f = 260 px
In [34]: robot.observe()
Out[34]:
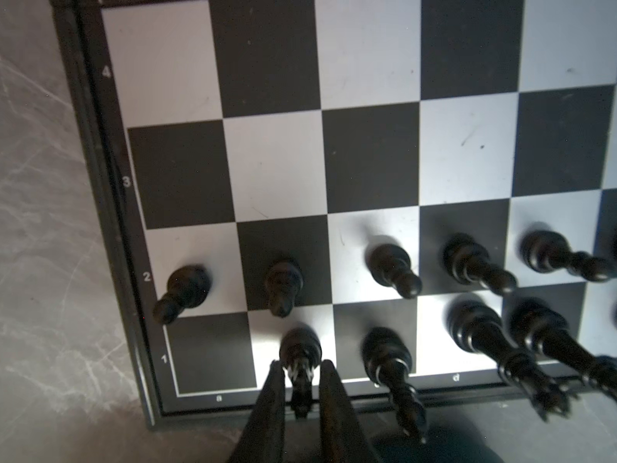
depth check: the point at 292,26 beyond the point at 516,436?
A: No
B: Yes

A: No

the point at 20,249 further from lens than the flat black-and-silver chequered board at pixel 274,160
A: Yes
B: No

A: Yes

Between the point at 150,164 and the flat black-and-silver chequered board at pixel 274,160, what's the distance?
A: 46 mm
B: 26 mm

A: 46 mm

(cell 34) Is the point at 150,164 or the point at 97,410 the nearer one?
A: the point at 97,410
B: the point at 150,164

B: the point at 150,164

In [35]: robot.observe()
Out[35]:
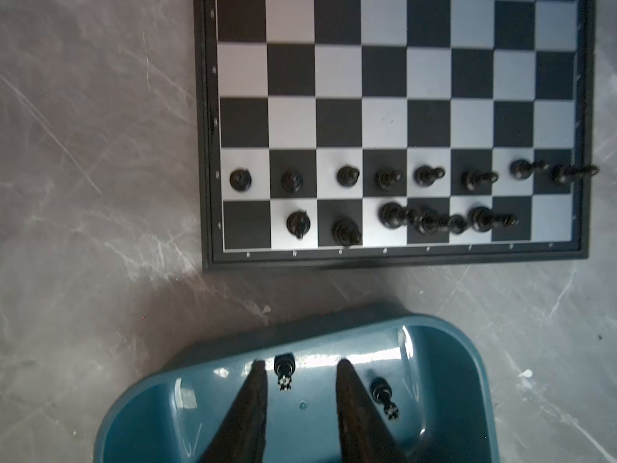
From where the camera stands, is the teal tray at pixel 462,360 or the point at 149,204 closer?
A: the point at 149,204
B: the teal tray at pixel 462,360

B: the teal tray at pixel 462,360

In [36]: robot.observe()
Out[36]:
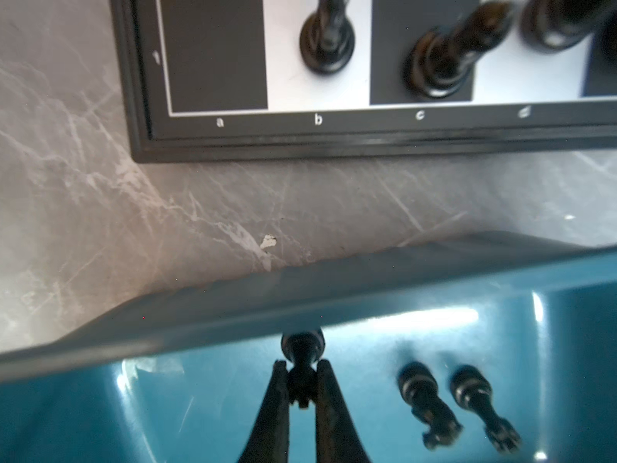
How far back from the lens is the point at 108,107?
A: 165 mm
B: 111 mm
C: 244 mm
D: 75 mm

B: 111 mm

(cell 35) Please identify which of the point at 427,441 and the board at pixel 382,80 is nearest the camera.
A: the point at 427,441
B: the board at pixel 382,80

B: the board at pixel 382,80

